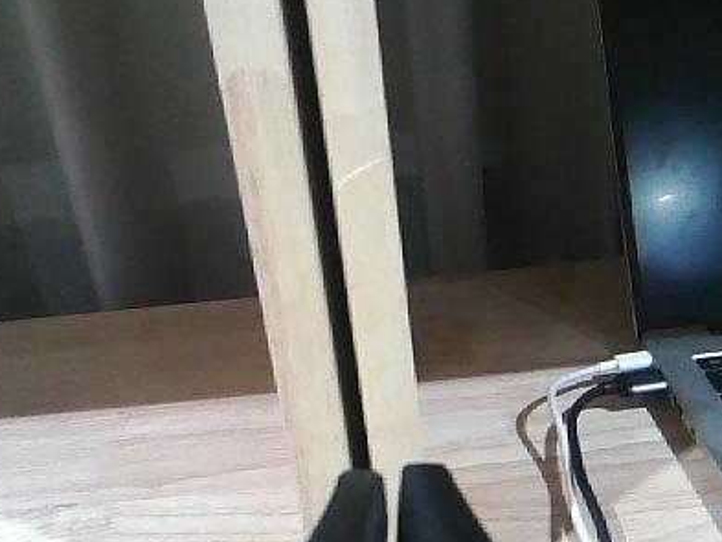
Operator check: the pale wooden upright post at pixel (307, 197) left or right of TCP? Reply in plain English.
The answer is left.

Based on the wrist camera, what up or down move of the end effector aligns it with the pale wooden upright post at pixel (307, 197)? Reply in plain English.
Jog 1.3 centimetres up.

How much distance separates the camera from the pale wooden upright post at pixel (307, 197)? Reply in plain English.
Its depth is about 23.2 centimetres.

